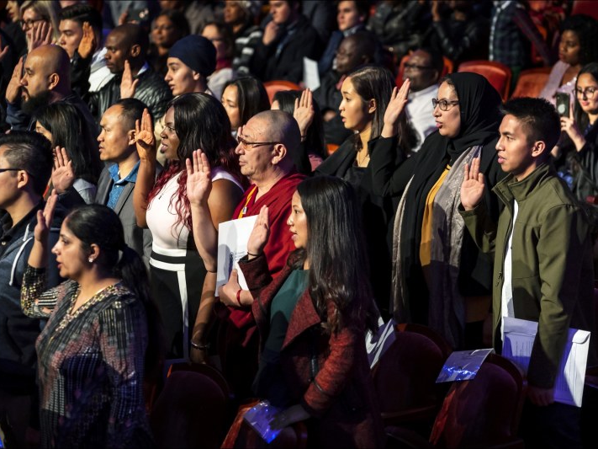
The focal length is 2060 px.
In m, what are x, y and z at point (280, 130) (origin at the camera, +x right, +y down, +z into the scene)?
(-0.07, -0.36, 8.01)

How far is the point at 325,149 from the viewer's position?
11.1m

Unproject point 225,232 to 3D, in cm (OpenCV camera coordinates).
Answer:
(-26, 3, 738)

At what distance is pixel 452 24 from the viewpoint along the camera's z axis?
17.3 m

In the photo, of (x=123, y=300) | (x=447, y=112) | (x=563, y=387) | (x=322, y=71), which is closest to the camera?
(x=123, y=300)

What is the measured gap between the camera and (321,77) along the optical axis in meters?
16.7

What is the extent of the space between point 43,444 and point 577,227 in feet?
6.73

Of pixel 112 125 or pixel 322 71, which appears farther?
pixel 322 71

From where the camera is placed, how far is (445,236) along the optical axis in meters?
8.48

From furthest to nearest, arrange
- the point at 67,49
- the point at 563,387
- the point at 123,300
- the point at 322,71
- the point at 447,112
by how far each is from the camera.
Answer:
1. the point at 322,71
2. the point at 67,49
3. the point at 447,112
4. the point at 563,387
5. the point at 123,300

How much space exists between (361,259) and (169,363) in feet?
4.54

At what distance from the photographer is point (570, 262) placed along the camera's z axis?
6.94 metres

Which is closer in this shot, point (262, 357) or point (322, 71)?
point (262, 357)

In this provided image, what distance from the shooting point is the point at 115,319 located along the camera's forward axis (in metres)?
5.83

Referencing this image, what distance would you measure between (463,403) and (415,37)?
36.1 feet

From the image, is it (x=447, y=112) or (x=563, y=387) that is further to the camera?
(x=447, y=112)

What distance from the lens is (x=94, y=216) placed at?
605 cm

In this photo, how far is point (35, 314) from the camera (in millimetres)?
6627

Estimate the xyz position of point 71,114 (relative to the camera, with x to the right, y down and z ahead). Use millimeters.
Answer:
(-1012, -489, 9161)

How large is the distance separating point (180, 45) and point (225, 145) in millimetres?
3468

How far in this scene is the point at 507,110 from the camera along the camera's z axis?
24.7 feet

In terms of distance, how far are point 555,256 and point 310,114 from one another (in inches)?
124

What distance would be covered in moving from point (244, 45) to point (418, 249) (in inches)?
389
